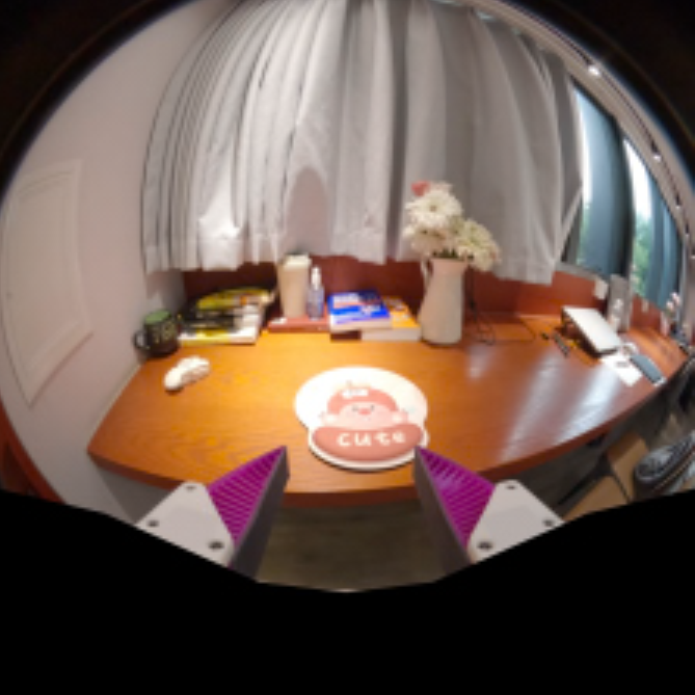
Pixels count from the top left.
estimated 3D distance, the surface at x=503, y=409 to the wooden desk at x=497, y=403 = 2 cm.
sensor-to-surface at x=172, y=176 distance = 46 cm.
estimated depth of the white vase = 62 cm.
